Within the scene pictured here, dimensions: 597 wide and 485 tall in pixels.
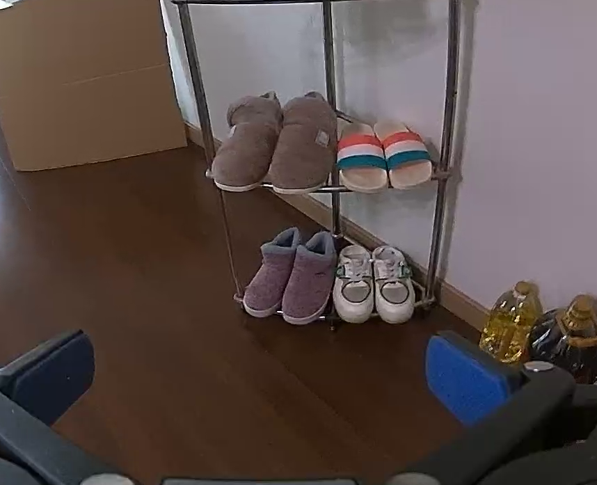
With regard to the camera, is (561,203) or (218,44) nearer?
(561,203)

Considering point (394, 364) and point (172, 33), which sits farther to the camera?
point (172, 33)

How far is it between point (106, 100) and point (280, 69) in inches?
33.44

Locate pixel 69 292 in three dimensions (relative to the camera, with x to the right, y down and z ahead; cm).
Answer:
(-69.0, 15.9, 146.3)

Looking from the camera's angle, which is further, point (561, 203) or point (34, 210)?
point (34, 210)

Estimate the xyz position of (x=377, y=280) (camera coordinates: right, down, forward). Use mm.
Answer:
(191, 91, 1245)

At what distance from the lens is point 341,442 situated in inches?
42.94

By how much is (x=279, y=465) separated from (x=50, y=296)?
873mm

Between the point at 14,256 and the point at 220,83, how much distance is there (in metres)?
0.92

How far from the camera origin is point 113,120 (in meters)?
1.90

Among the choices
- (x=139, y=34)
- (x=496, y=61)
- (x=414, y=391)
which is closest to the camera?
(x=496, y=61)

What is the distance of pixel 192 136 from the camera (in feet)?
6.62

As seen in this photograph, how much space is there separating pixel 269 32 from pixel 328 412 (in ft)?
3.19

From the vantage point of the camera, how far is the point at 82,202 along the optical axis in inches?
70.51

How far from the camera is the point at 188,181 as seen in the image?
72.31 inches

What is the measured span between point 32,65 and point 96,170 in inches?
19.61

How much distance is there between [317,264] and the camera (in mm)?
1259

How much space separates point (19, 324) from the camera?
1369mm

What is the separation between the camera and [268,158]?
40.02 inches

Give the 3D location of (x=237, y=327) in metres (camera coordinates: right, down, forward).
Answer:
(-0.158, 0.224, 1.346)

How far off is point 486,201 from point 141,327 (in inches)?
36.82

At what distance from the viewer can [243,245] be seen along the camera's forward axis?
61.99 inches

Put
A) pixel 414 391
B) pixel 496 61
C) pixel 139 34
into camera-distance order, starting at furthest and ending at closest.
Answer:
pixel 139 34 → pixel 414 391 → pixel 496 61
